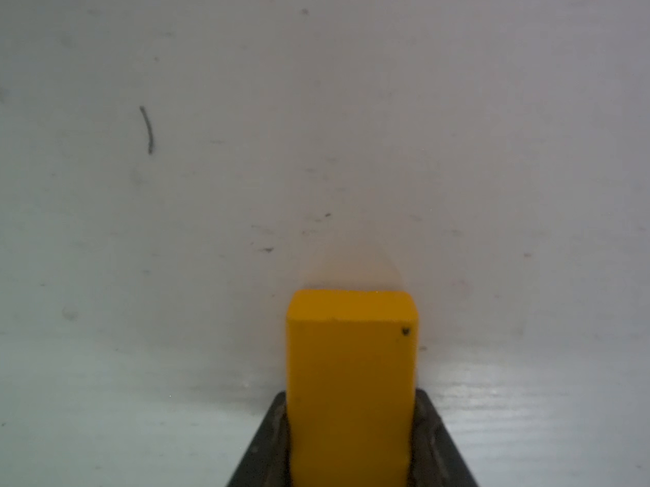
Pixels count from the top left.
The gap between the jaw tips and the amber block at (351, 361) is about 0.027 meters.
